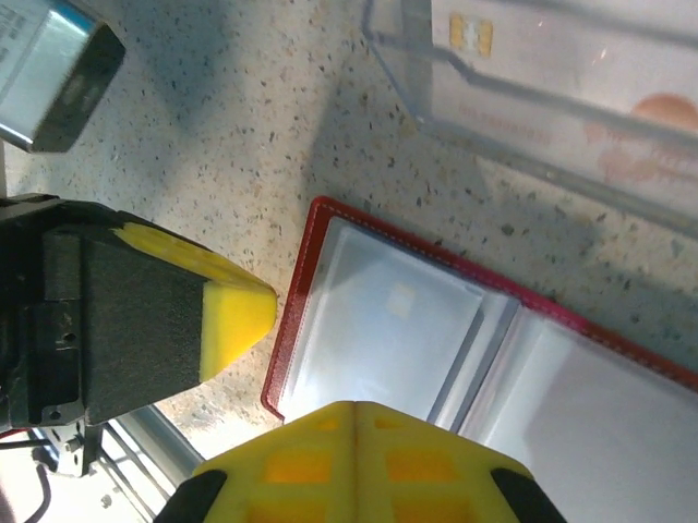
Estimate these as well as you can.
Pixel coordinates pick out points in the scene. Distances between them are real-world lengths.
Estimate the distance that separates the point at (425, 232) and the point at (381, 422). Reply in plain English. 8.0 centimetres
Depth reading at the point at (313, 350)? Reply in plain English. Somewhere near 16.6 centimetres.
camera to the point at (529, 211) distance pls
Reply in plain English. Estimated at 12.6 centimetres.
